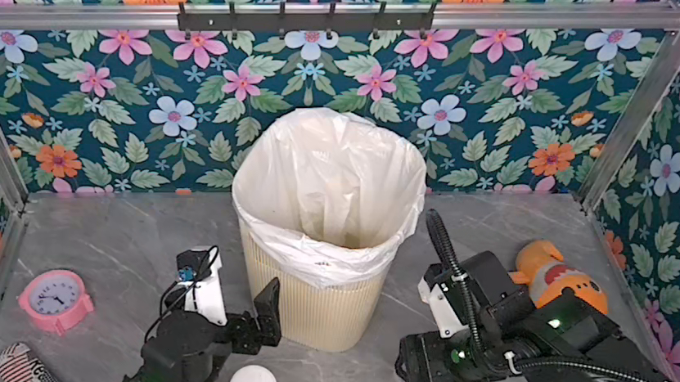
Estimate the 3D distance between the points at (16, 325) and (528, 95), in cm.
99.9
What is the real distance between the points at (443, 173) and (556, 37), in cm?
32.9
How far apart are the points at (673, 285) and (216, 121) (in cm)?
85.4
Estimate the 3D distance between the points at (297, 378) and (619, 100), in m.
0.770
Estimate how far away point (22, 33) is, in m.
0.985
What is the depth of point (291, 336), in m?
0.990
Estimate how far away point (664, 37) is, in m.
0.982
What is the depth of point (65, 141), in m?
1.160
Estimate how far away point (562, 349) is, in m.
0.518
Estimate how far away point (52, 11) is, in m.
0.955
